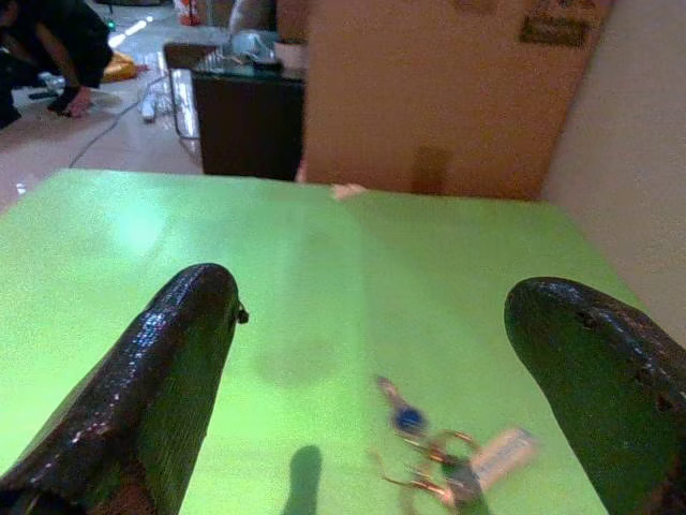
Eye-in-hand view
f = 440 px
I'd like the distance from the camera to the spot at pixel x=619, y=413. Answer in centimeters. Number only. Answer: 6.9
From the camera's point of view, is the pale tag at x=503, y=457 or the spot at pixel x=360, y=135 farther away? Answer: spot at pixel x=360, y=135
Work out how far the spot at pixel x=610, y=215 is from the camera's viewpoint. Answer in centimeters. Number only. Answer: 45.6
Along the viewing direction, how far away is the spot at pixel x=301, y=223 (centimeters)? Number only. Answer: 46.5
What's the depth to the spot at pixel x=317, y=313 (centimeters)? Number only. Answer: 35.0
Estimate how far from the lens the spot at pixel x=166, y=486 is. Answer in centimeters. Number only. Answer: 6.6
Depth estimate for the spot at pixel x=677, y=304, please. Answer in centimeters. Number only. Answer: 36.5
